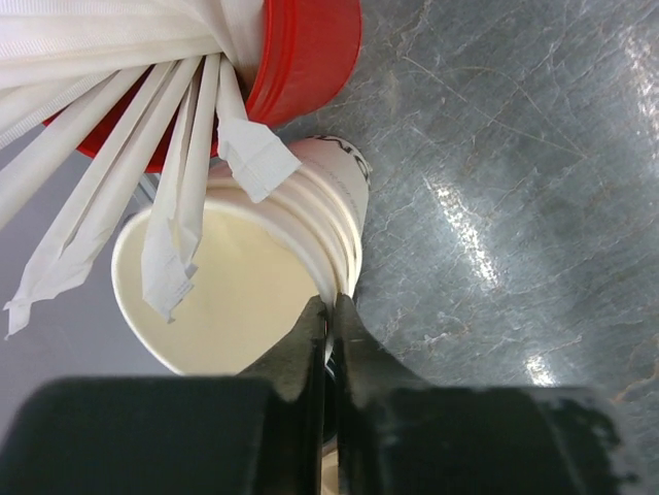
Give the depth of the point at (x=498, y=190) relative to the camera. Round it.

It's about 10 in away.

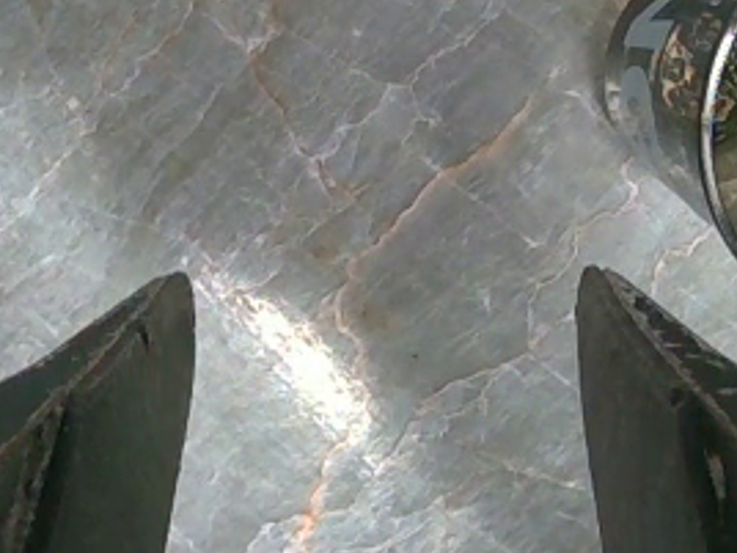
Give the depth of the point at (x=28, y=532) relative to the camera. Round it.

It's about 3 in away.

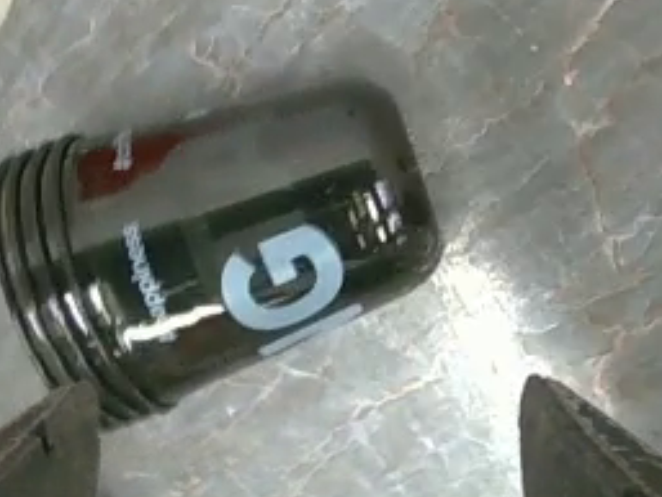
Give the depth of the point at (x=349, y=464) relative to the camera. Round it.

It's about 14 in away.

